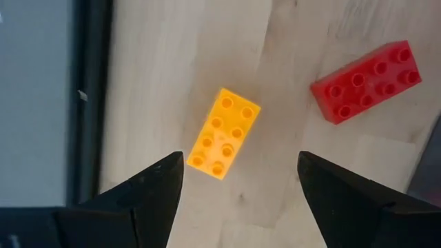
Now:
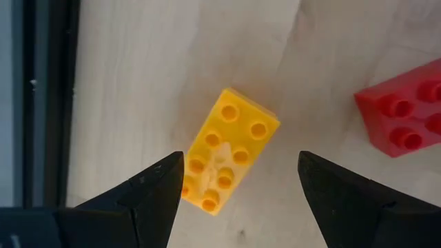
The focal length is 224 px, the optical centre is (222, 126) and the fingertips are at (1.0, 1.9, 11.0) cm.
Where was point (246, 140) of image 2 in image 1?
[239, 121]
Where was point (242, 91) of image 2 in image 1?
[233, 89]
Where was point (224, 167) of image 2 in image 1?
[225, 143]
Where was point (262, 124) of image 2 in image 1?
[249, 108]
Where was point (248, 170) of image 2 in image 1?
[242, 142]
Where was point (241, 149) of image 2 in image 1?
[236, 128]
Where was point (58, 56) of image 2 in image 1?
[99, 72]
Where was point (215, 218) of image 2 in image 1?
[221, 183]
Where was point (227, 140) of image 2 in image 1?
[227, 122]
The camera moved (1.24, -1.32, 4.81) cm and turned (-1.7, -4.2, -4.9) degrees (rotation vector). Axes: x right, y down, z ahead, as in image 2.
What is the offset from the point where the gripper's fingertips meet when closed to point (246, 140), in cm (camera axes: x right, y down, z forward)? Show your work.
Same point in image 1: (239, 121)
Lens distortion: small
Corrected for the turn = (239, 121) rotated by (1.7, 4.2, 4.9) degrees = (256, 116)
Shift in y = 116 - 140 = -24 px
Pixels from centre = 116 - 126 = -10 px
Depth = (focal length * move down - pixels from centre * move ahead) / shift = (224 * (-1.32) - (-10) * 4.81) / (-24) = (-295.68 - (-48.1)) / (-24) = -247.58 / (-24) = 10.3 cm
Right of the camera = (x - centre x) * depth / focal length = (246 - 222) * 10.3 / 224 = 1.1 cm
Down from the camera = (y - centre y) * depth / focal length = (140 - 126) * 10.3 / 224 = 0.6 cm
From the fingertips = (right, down, depth) - fingertips = (1.1, 0.6, 10.3) - (1.0, 1.9, 11.0) = (0.1, -1.3, -0.7) cm
Between the fingers? maybe
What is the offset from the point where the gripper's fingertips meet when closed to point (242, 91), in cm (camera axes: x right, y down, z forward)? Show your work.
Same point in image 1: (233, 89)
Lens distortion: small
Corrected for the turn = (233, 89) rotated by (1.7, 4.2, 4.9) degrees = (253, 84)
Shift in x = 253 - 242 = 11 px
Pixels from centre = 253 - 222 = 31 px
Depth = (focal length * move right - pixels from centre * move ahead) / shift = (224 * 1.24 - 31 * 4.81) / 11 = (277.76 - 149.11) / 11 = 128.65 / 11 = 11.7 cm
Right of the camera = (x - centre x) * depth / focal length = (242 - 222) * 11.7 / 224 = 1.0 cm
Down from the camera = (y - centre y) * depth / focal length = (91 - 126) * 11.7 / 224 = -1.8 cm
From the fingertips = (right, down, depth) - fingertips = (1.0, -1.8, 11.7) - (1.0, 1.9, 11.0) = (0.0, -3.7, 0.7) cm
Between the fingers? no
